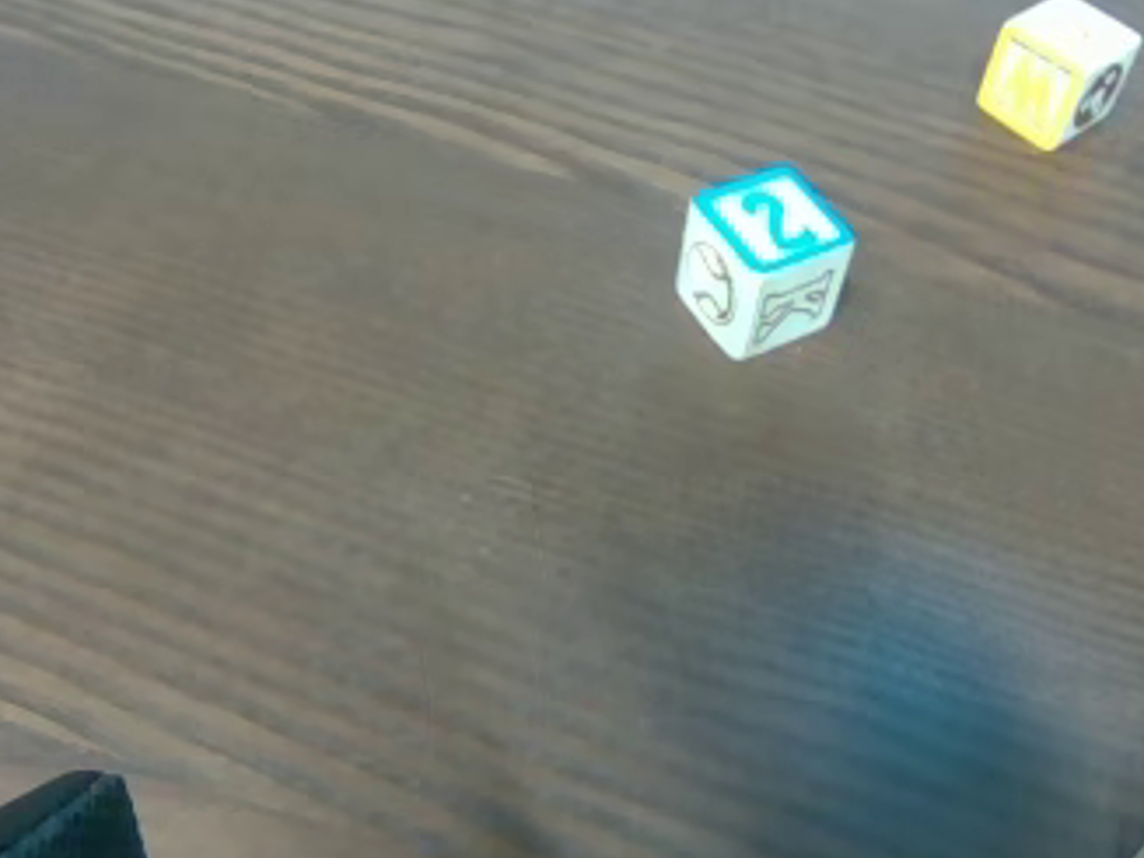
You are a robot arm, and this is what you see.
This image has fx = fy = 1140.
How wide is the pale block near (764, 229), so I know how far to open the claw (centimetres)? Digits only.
4.3

